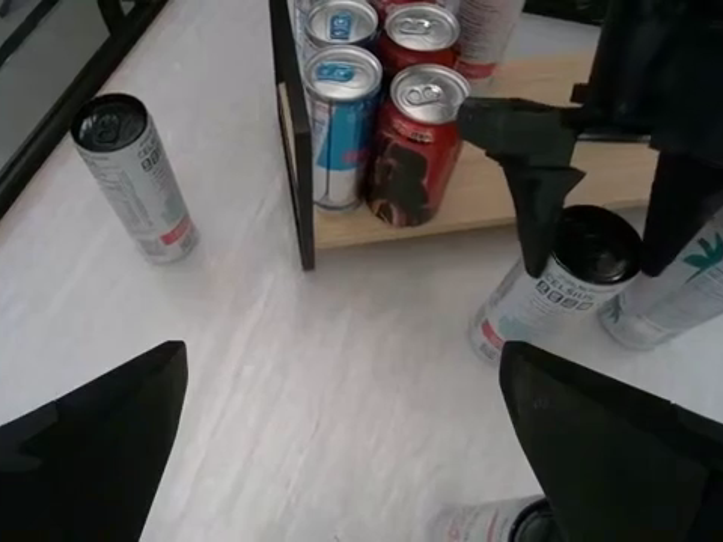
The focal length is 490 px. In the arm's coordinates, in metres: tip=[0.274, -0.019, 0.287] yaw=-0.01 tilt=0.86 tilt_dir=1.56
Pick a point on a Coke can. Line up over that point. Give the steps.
Coke can: pixel (422, 29)
Going straight down, the gripper lands at: (309, 492)
Gap right in the image ≈ 0.081 m
Gap up in the image ≈ 0.291 m
Image right, in the arm's axes = (cos(yaw), sin(yaw)) = (cos(-0.01), sin(-0.01)) = (1.000, -0.010)
Image up, in the arm's axes = (-sin(yaw), cos(yaw)) = (0.010, 1.000)
Move = gap right × image right + gap up × image up = 0.081 × (1.000, -0.010) + 0.291 × (0.010, 1.000) = (0.084, 0.290) m
Target = tip + move = (0.274, -0.019) + (0.084, 0.290) = (0.358, 0.271) m
Distance to move = √(0.084² + 0.290²) = 0.302 m
Lined up to begin with (within 0.02 m)? 0.302 ≥ 0.02, so no
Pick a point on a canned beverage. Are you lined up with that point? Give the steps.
Canned beverage: pixel (112, 130)
Going straight down, the gripper lands at: (309, 492)
Gap right in the image ≈ -0.136 m
Gap up in the image ≈ 0.211 m
Image right, in the arm's axes = (cos(yaw), sin(yaw)) = (cos(-0.01), sin(-0.01)) = (1.000, -0.010)
Image up, in the arm's axes = (-sin(yaw), cos(yaw)) = (0.010, 1.000)
Move = gap right × image right + gap up × image up = -0.136 × (1.000, -0.010) + 0.211 × (0.010, 1.000) = (-0.134, 0.212) m
Target = tip + move = (0.274, -0.019) + (-0.134, 0.212) = (0.140, 0.193) m
Distance to move = √((-0.134)² + 0.212²) = 0.251 m
Lined up (within 0.02 m)? 0.251 ≥ 0.02, so no
